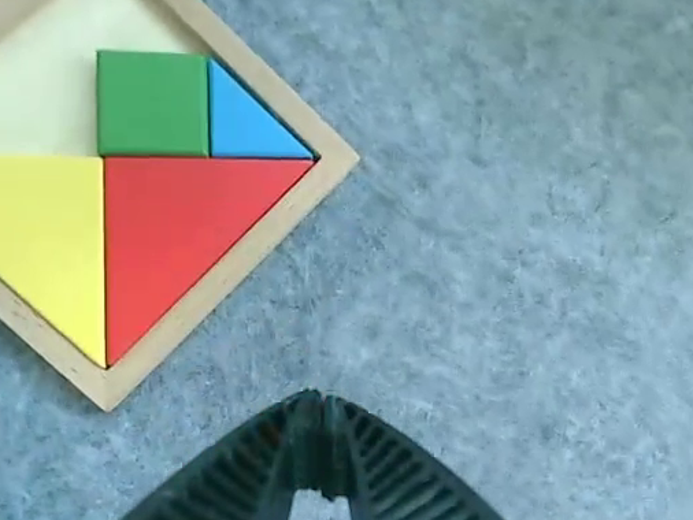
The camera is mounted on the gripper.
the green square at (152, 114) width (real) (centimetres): 3
